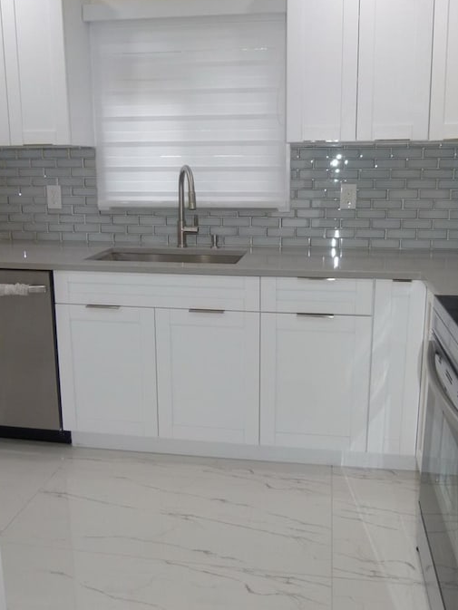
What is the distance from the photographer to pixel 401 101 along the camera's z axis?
2.43 metres

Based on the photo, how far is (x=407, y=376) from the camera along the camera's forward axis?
2.41 m

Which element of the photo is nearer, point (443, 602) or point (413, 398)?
point (443, 602)

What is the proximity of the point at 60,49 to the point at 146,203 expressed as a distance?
829mm

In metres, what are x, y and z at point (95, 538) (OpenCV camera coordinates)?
(-0.48, 0.85, 2.15)

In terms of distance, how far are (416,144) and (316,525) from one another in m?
1.77

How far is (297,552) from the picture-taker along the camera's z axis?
2.06 metres

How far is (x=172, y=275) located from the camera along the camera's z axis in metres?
2.51

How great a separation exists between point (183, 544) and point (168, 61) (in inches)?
87.9

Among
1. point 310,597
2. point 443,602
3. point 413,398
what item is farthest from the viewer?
point 413,398

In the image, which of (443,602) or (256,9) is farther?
(256,9)

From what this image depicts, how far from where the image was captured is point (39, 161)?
3132mm

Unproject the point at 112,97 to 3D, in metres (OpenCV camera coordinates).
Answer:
(-0.61, -1.08, 2.99)

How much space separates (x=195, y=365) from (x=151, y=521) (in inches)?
26.1

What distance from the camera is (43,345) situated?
8.78 ft

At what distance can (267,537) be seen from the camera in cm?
213

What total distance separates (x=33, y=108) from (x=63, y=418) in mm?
1470

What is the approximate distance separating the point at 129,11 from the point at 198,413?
1.96 meters

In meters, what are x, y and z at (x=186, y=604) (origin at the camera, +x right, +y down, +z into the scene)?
(-0.13, 0.93, 1.84)

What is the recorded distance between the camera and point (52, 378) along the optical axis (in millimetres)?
2710

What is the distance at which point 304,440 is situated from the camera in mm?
2557

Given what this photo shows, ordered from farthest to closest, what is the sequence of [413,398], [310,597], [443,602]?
[413,398] > [310,597] > [443,602]

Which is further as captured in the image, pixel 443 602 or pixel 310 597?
pixel 310 597
